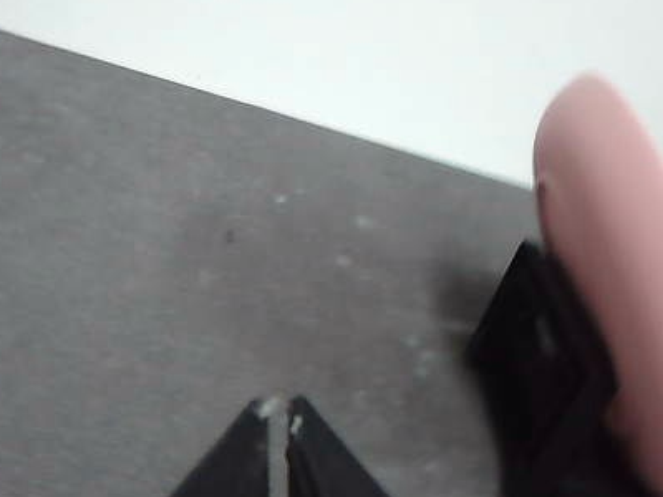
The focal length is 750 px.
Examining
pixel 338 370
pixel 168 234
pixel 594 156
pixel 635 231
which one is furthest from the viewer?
pixel 168 234

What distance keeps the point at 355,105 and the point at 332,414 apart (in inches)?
16.97

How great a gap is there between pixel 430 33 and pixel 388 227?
0.753 ft

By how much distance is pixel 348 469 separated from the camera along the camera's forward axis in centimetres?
9.7

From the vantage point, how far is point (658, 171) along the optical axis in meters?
0.275

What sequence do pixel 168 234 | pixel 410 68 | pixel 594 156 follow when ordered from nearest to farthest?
pixel 594 156
pixel 168 234
pixel 410 68

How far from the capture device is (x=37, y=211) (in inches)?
16.77

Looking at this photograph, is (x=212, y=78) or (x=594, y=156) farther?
(x=212, y=78)

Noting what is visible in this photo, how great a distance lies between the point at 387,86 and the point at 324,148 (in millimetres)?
96

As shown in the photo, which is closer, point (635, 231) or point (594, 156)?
point (635, 231)

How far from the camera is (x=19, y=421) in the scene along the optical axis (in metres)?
0.287

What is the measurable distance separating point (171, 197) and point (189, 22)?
265mm

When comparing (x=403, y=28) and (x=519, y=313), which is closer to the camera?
(x=519, y=313)

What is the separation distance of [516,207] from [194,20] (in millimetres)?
343

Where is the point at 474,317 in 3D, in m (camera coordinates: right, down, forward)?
(0.091, 0.044, 0.489)

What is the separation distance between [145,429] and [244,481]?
0.228m

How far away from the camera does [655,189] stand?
0.896ft

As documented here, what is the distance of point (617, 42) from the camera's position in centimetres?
70.4

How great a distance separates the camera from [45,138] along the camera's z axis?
1.685ft

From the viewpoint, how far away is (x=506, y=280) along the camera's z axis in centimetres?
41.6

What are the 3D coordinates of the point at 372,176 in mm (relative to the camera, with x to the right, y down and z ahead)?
(35, -62, 651)

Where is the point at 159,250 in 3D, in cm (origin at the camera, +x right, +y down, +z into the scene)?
(-10.0, 0.1, 43.2)

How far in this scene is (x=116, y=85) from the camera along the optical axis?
0.651 meters
